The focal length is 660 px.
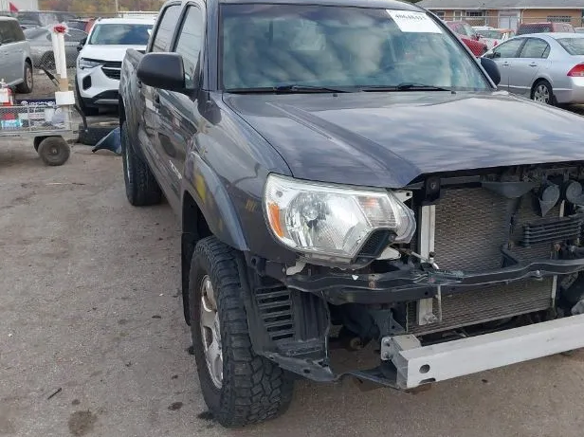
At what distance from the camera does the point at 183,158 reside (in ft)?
12.1

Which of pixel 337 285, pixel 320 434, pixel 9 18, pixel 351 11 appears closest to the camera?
pixel 337 285

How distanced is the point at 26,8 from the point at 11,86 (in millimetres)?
61567

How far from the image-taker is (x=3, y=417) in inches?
128

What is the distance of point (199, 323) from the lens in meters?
3.25

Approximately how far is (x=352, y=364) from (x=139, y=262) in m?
2.37

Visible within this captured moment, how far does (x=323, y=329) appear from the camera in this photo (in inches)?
102

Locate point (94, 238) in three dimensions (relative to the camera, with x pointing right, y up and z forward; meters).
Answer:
(-1.69, -0.17, 5.78)

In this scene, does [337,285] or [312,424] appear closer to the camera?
[337,285]

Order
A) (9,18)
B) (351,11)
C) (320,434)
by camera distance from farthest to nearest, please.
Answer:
(9,18), (351,11), (320,434)

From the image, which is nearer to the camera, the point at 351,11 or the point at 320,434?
the point at 320,434

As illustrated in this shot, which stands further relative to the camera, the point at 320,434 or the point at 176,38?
the point at 176,38

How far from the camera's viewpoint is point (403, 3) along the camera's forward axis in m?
4.44

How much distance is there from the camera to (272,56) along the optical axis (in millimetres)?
3663

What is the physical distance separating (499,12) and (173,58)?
54588 millimetres

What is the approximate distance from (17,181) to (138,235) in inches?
110

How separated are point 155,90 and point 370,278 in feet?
8.96

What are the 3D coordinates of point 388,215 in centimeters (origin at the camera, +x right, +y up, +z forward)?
(35, 1, 239)

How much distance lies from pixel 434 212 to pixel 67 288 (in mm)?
3088

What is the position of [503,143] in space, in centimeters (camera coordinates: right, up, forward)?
(86, 30, 264)

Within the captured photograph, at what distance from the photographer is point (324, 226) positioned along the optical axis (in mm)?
2382

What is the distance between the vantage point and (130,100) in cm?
589

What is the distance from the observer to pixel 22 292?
4.69 m
